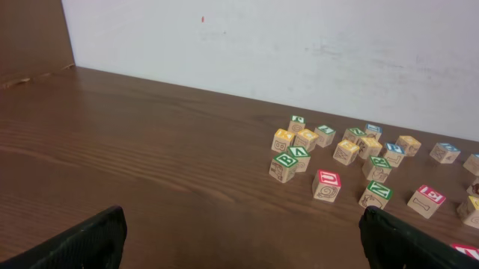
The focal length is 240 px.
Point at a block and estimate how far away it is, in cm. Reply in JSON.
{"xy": [426, 200], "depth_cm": 33.4}
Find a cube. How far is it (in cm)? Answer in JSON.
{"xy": [378, 193], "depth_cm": 32.6}
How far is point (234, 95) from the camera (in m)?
0.628
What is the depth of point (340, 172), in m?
0.405
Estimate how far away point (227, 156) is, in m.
0.404
